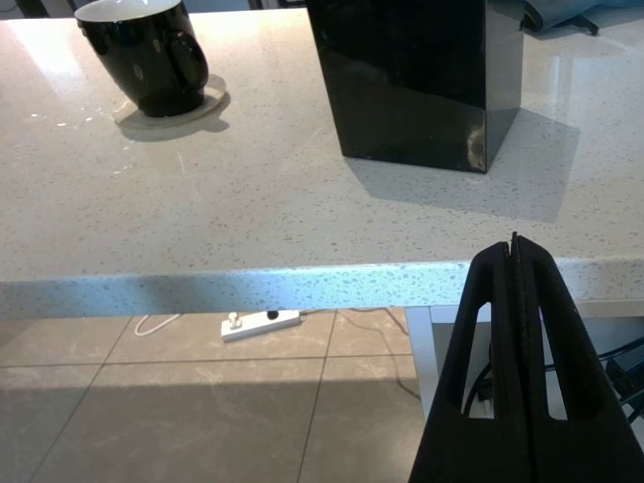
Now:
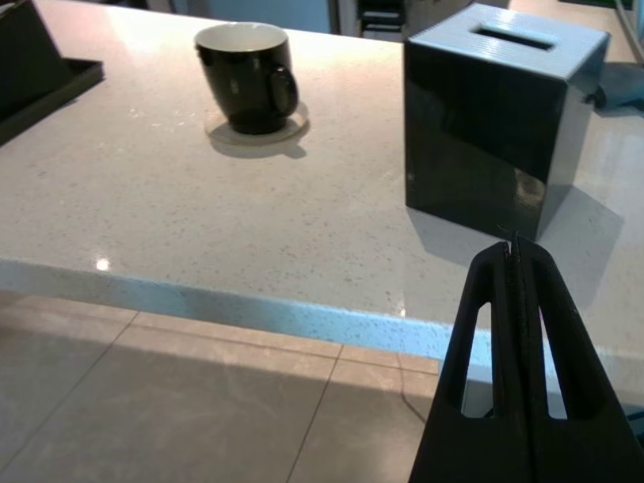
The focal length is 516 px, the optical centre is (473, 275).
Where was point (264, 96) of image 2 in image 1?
[172, 73]
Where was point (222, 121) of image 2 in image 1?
[133, 109]
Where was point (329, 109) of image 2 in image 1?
[250, 80]
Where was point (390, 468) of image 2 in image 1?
[398, 455]
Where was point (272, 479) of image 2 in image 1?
out of view
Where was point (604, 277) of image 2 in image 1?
[568, 188]
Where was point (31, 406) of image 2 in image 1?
[14, 465]
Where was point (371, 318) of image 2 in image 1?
[318, 273]
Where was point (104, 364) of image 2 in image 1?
[84, 408]
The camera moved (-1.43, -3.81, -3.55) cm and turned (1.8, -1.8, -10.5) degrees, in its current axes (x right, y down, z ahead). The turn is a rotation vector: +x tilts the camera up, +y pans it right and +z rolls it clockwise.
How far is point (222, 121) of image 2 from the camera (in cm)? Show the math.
In image 1: (133, 109)
Lens distortion: small
Without the rotation = (133, 109) rotated by (-1.8, 1.8, 10.5) degrees = (192, 74)
Shift in y = 74 − 121 = -47 px
Pixels from centre = 74 − 275 = -201 px
Depth = (focal length × move down − pixels from centre × move ahead) ÷ shift = (516 × (-3.81) − (-201) × (-3.55)) ÷ (-47) = (-1965.96 − 713.55) ÷ (-47) = -2679.51 ÷ (-47) = 57.0 cm
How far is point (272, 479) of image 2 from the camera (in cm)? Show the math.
In image 1: out of view, so can't triangulate
Depth ≈ 108.6 cm
